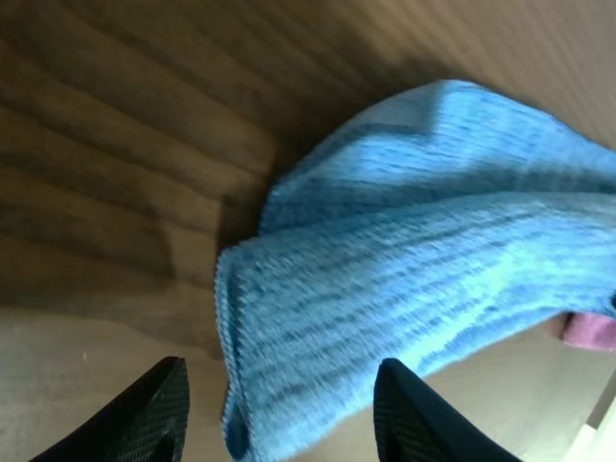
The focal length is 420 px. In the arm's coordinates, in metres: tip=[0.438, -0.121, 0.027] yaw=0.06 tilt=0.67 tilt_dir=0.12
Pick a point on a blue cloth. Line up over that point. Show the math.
Blue cloth: at (449, 226)
Going straight down, the gripper lands at: (234, 342)
Offset right in the image: about 0.089 m
Offset up in the image: about 0.011 m
Image right, in the arm's axes = (cos(yaw), sin(yaw)) = (cos(0.06), sin(0.06)) = (0.998, 0.060)
Image up, in the arm's axes = (-sin(yaw), cos(yaw)) = (-0.060, 0.998)
Move = offset right * image right + offset up * image up = 0.089 * (0.998, 0.060) + 0.011 * (-0.060, 0.998) = (0.088, 0.016) m
Goal = tip + move = (0.438, -0.121) + (0.088, 0.016) = (0.526, -0.105) m
Length of the move = sqrt(0.088^2 + 0.016^2) = 0.089 m
Lined up already (within 0.02 m)? 0.089 >= 0.02, so no
